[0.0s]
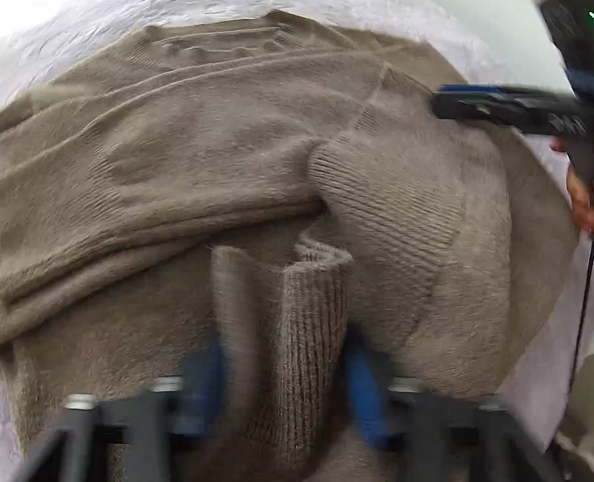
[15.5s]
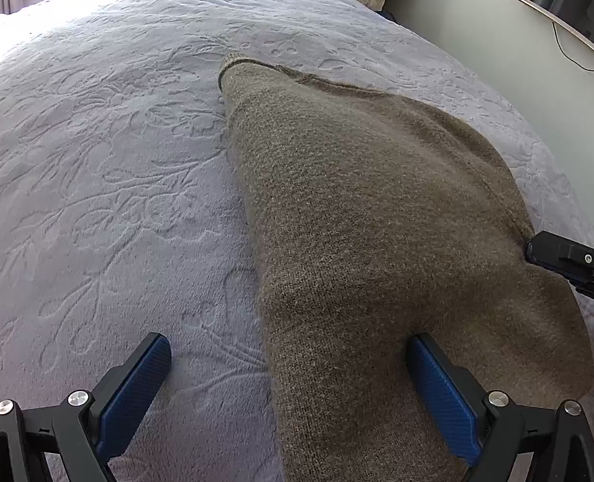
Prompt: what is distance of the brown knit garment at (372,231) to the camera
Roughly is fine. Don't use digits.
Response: Eleven centimetres

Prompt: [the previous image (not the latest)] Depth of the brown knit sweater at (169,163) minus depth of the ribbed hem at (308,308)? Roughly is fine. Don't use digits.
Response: Four centimetres

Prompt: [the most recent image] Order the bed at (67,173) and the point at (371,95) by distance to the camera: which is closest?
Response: The bed at (67,173)

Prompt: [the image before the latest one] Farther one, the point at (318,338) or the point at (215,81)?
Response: The point at (215,81)

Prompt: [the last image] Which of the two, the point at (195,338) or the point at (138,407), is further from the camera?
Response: The point at (195,338)

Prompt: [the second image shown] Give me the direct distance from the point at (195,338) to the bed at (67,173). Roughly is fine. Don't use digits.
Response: Thirteen centimetres

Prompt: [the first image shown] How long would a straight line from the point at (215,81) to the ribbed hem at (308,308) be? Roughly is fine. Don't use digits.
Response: Fifteen centimetres

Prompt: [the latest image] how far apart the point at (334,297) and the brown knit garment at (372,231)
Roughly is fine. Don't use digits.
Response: Three centimetres

